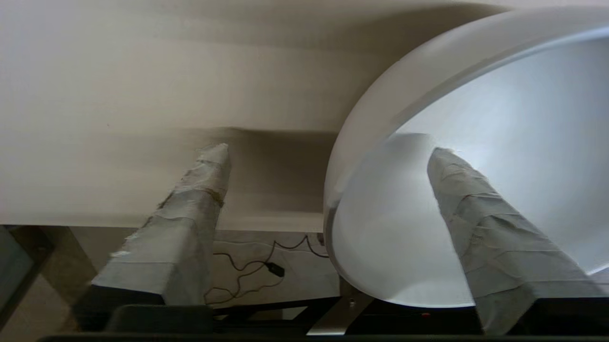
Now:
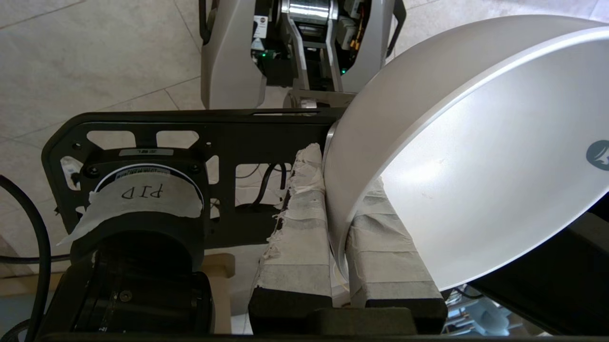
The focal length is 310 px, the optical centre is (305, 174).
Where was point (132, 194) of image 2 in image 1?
out of view
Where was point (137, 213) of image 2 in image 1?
out of view
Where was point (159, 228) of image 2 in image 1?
out of view
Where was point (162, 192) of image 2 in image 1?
out of view
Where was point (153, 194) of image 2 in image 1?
out of view
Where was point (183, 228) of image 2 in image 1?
out of view
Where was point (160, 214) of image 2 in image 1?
out of view
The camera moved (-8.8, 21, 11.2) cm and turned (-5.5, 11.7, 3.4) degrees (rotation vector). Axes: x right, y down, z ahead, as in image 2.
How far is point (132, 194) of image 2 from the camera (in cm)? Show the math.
In image 1: out of view, so can't triangulate
Depth by eye: about 21.9 cm
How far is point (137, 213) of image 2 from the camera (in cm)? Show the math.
In image 1: out of view, so can't triangulate
Depth by eye: about 20.3 cm
